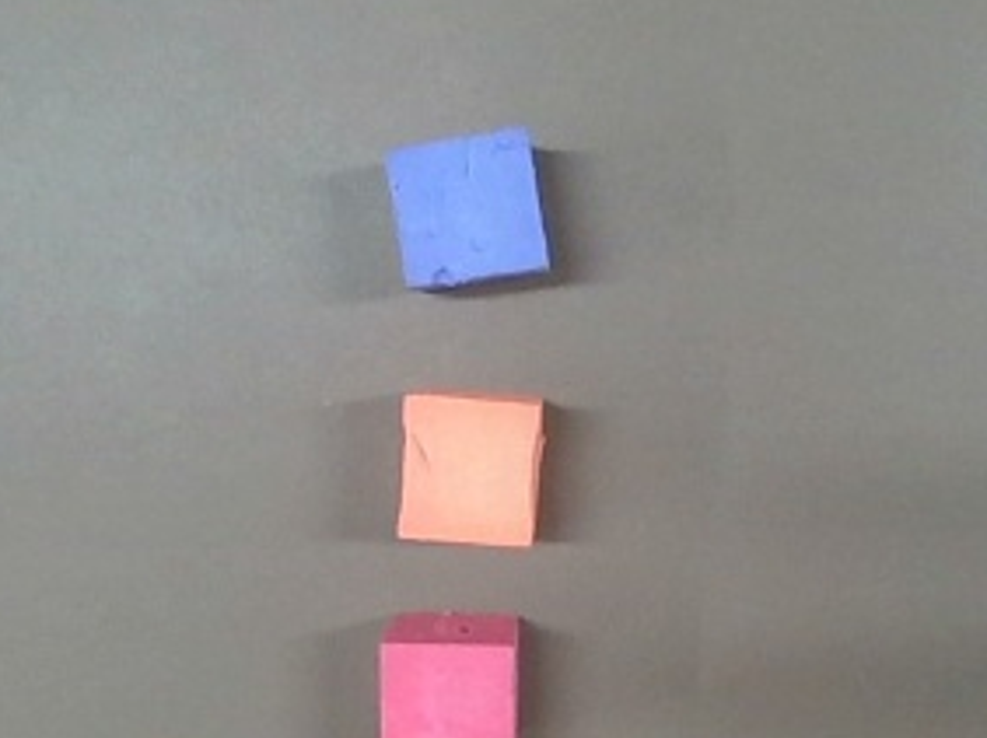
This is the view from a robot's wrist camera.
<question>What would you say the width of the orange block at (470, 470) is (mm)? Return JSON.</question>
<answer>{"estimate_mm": 61}</answer>
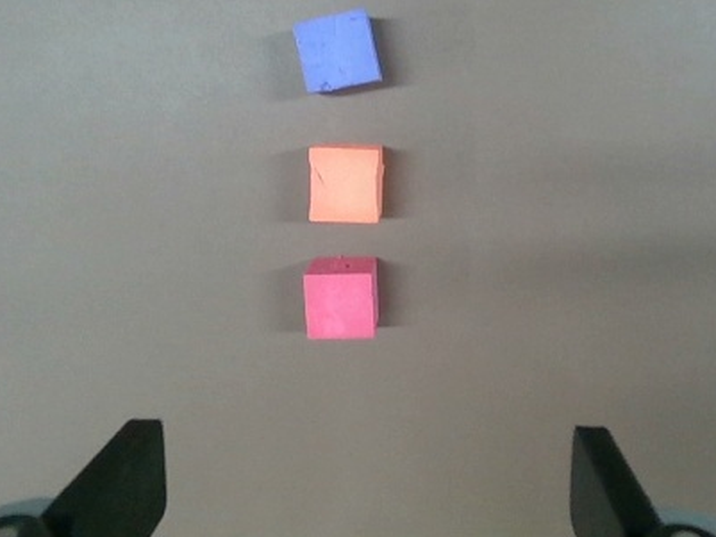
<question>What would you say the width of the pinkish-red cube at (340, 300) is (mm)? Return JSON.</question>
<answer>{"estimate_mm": 66}</answer>
